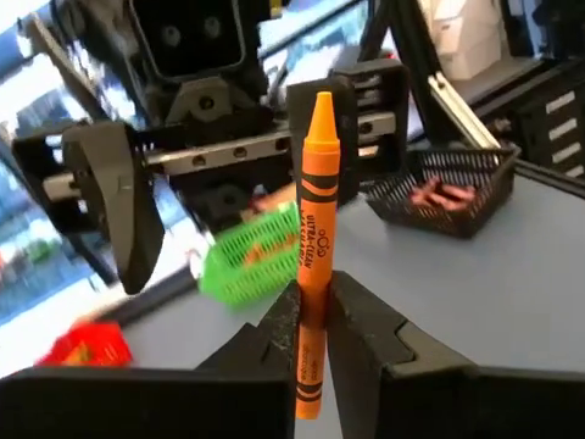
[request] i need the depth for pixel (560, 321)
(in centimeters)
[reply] 31.8 centimeters
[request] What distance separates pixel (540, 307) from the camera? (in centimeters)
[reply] 33.4 centimeters
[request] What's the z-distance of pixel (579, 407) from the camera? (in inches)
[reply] 1.4 inches
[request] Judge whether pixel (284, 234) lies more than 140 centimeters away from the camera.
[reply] No
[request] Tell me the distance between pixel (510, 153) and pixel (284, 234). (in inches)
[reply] 11.6 inches
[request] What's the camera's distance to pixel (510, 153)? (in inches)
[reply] 17.2 inches
